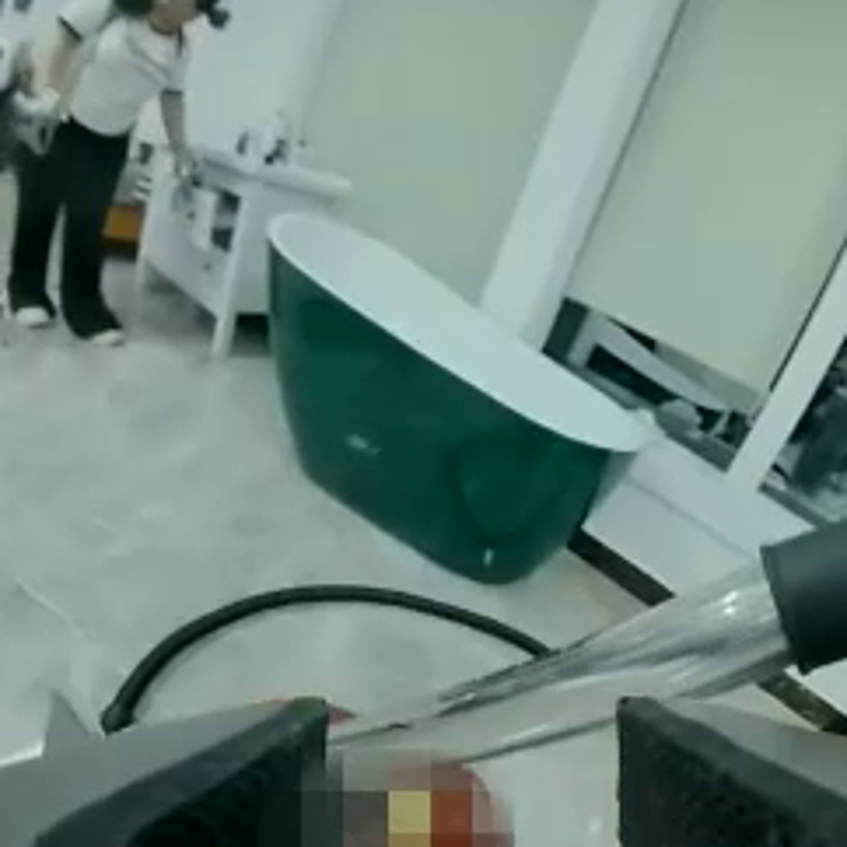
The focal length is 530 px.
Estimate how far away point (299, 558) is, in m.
1.229
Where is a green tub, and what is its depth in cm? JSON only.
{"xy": [428, 418], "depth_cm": 124.5}
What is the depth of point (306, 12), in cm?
214.2
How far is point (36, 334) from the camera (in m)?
1.611
